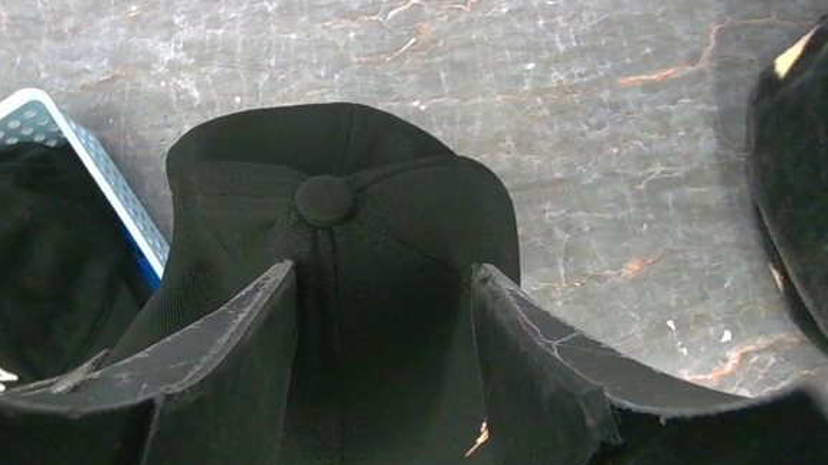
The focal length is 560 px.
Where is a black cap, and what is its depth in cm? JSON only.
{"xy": [36, 290], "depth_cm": 37.6}
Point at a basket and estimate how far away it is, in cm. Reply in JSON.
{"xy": [26, 117], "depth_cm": 44.4}
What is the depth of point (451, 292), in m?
0.180
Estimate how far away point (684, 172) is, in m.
0.494
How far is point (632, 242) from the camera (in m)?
0.487
